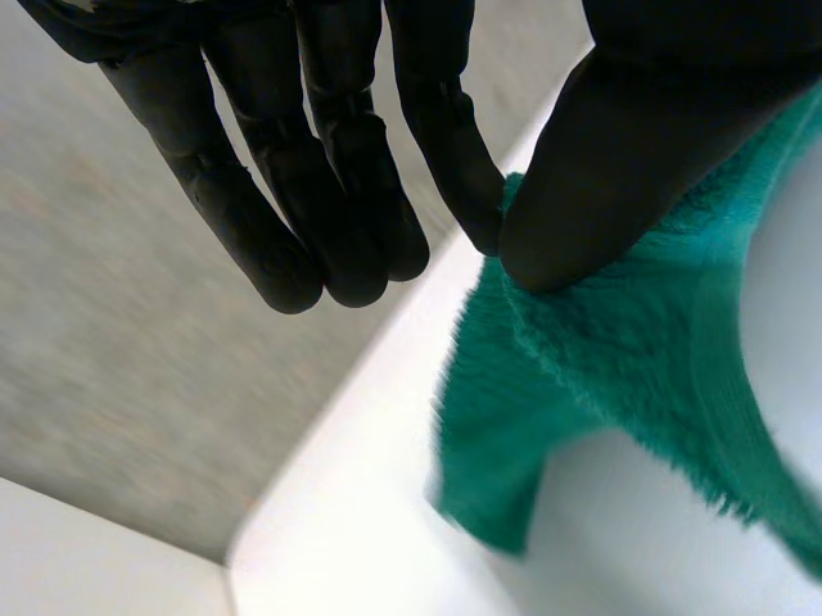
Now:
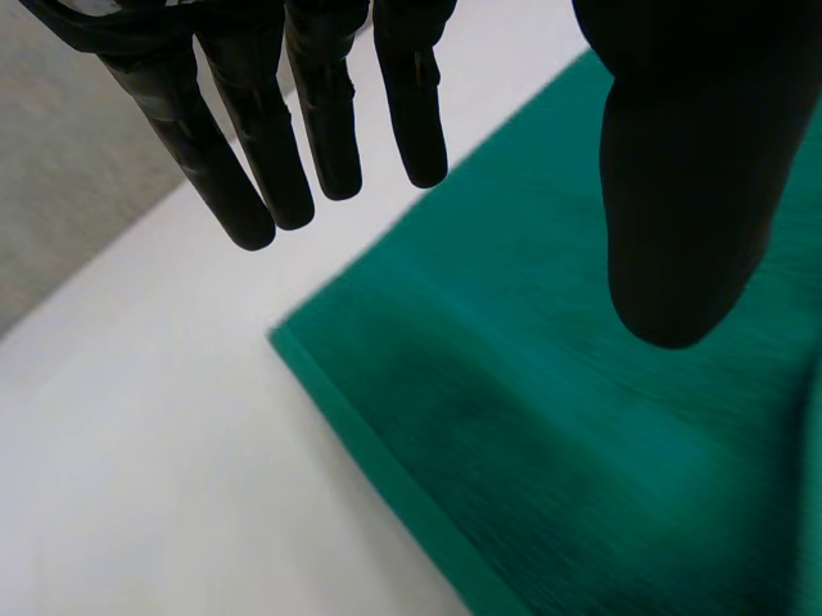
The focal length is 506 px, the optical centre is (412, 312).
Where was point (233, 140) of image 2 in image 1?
[382, 335]
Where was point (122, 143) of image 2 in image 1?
[304, 361]
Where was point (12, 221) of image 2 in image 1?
[237, 441]
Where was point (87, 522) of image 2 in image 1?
out of view
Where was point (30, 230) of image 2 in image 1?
[248, 445]
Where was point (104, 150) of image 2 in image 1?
[292, 371]
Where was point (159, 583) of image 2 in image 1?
out of view
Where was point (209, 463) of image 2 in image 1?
out of view
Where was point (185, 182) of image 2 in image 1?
[352, 378]
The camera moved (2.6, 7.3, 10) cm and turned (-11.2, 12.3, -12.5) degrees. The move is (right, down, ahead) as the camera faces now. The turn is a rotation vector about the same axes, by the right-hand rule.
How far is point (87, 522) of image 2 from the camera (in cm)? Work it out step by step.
In image 1: out of view, so can't triangulate
Depth ≈ 30.3 cm
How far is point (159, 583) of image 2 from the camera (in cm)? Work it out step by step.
In image 1: out of view, so can't triangulate
Depth ≈ 25.4 cm
